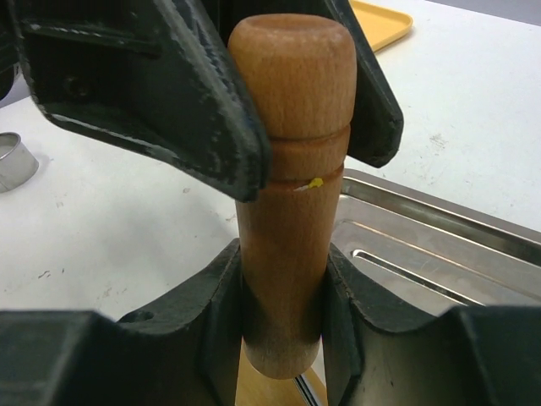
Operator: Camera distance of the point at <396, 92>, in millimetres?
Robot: 386 millimetres
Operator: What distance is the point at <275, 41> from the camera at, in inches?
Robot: 2.7 inches
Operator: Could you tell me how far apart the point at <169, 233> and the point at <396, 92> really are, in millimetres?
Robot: 273 millimetres
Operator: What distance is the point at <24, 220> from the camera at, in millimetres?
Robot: 355 millimetres
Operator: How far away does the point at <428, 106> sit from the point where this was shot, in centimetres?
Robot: 36.0 centimetres
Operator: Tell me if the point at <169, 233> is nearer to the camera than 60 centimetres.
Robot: Yes
